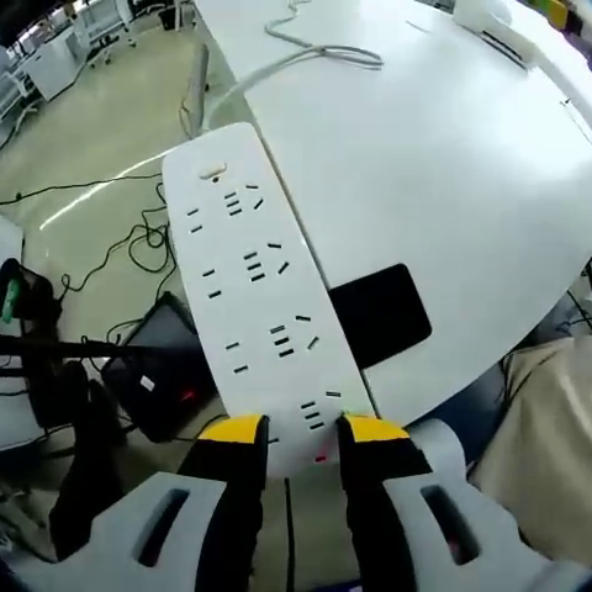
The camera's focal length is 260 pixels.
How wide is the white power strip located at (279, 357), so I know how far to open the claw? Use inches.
Maybe 2.8 in.

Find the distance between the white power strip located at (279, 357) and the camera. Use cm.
Roughly 12.8 cm.

